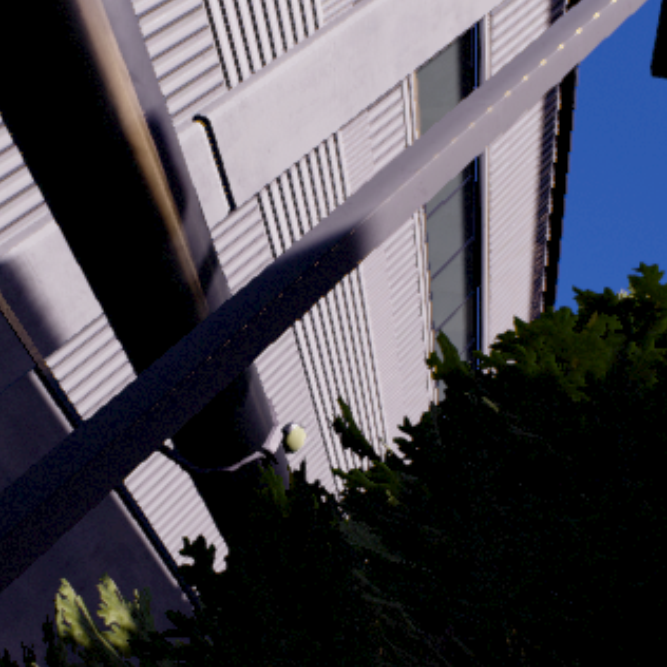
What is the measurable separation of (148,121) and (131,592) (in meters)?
5.89

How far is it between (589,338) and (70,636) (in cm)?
365

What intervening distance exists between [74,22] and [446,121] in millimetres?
2114

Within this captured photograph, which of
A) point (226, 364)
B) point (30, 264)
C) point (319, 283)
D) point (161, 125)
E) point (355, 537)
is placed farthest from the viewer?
point (30, 264)

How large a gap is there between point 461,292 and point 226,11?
7120 millimetres

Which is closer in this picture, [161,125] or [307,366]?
[161,125]

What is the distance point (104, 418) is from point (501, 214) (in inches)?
433

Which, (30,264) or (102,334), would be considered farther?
(102,334)

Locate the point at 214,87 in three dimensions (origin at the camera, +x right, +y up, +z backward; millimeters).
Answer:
(-1162, 2270, -6697)

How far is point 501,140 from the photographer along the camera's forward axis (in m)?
11.5

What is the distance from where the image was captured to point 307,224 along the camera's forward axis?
27.5 ft

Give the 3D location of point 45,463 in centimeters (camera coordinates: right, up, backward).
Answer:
(-97, -44, -215)

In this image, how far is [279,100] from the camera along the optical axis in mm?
7129

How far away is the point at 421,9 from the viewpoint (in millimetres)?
8479

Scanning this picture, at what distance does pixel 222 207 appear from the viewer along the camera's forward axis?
6939 mm

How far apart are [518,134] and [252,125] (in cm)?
632

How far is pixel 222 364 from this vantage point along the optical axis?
2.49 meters

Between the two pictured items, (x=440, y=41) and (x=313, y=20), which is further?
(x=440, y=41)

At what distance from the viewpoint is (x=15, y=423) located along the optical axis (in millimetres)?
5958

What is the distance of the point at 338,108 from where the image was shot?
7873mm

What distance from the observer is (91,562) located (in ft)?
23.7

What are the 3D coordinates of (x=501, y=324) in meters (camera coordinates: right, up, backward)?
(3.31, 0.08, -14.10)

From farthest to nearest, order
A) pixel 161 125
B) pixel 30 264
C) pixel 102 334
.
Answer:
pixel 102 334 → pixel 30 264 → pixel 161 125
